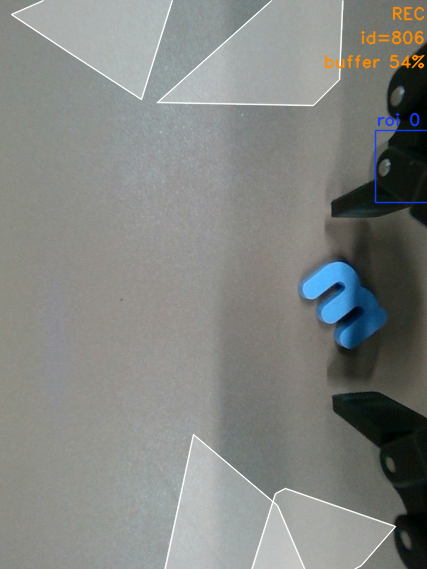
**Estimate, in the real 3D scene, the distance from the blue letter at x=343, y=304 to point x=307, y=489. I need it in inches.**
3.6

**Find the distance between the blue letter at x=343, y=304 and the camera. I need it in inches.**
6.1

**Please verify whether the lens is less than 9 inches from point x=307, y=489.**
Yes.

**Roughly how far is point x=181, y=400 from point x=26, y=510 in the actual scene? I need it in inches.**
3.6

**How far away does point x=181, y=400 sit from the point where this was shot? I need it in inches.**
6.4

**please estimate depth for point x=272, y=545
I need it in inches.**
6.4

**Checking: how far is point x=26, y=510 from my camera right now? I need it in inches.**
6.4

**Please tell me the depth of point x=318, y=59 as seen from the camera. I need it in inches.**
6.2

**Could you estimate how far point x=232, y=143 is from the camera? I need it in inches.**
6.3

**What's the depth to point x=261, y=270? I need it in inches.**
6.3

